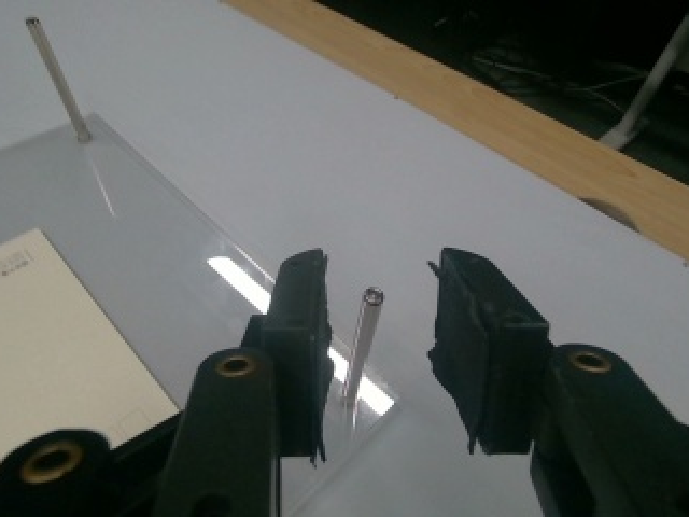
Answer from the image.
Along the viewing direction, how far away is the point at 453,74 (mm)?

394 mm

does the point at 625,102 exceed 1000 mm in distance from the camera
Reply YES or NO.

YES

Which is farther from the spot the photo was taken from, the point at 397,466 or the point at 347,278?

The point at 347,278

